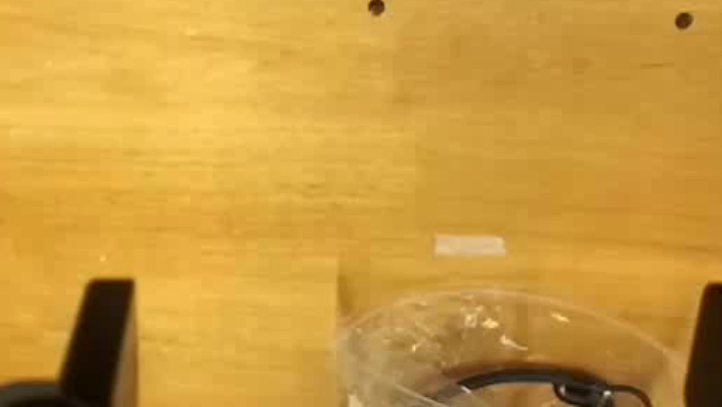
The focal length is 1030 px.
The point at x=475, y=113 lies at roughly 0.59 m from the camera.
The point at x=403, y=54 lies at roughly 0.58 m from the camera.
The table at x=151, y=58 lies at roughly 0.58 m from the camera.
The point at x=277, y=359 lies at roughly 0.67 m from the camera.
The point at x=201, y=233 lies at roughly 0.63 m from the camera.
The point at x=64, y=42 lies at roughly 0.58 m from the camera.
